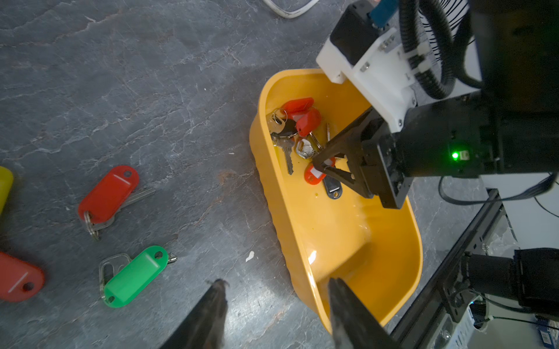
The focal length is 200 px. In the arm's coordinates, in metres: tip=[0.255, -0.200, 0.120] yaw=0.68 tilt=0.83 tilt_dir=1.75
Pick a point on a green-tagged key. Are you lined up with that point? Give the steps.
Green-tagged key: pixel (125, 286)
Spot straight below the gripper: (224, 256)
Gap right in the image ≈ -0.076 m
Gap up in the image ≈ -0.017 m
Image right, in the arm's axes = (cos(yaw), sin(yaw)) = (cos(0.68), sin(0.68)) = (0.778, 0.629)
Image up, in the arm's axes = (-sin(yaw), cos(yaw)) = (-0.629, 0.778)
Move = gap right · image right + gap up · image up = -0.076 · (0.778, 0.629) + (-0.017) · (-0.629, 0.778) = (-0.048, -0.061) m
Goal = tip + move = (0.255, -0.200) + (-0.048, -0.061) = (0.207, -0.261) m
Length of the move = √((-0.048)² + (-0.061)²) = 0.078 m
Lined up (within 0.02 m)? 0.078 ≥ 0.02, so no
